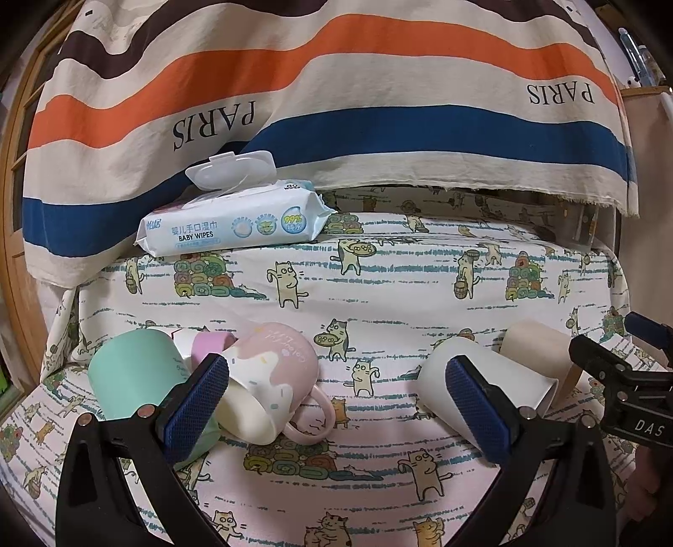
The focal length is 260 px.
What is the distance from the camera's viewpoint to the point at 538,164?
262 millimetres

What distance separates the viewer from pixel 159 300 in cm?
26.0

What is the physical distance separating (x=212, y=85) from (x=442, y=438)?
424mm

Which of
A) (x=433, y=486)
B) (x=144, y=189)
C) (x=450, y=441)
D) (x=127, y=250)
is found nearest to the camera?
(x=433, y=486)

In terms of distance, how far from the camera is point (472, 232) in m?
0.33

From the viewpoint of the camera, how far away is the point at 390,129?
278 millimetres

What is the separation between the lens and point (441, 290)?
0.27 m

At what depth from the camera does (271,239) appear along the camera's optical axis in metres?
0.24

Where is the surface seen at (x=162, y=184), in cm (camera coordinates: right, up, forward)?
(-19.1, 10.7, 22.7)

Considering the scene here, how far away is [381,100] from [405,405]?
348 millimetres

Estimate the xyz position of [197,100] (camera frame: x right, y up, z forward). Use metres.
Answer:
(-0.146, 0.192, 0.198)

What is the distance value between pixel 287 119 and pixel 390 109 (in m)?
0.13

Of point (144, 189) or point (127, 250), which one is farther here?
point (127, 250)

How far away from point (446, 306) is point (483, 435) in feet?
0.71

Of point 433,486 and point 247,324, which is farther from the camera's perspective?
point 247,324

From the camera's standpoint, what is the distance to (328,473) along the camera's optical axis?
15.8 cm

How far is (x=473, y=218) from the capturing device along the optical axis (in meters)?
0.39
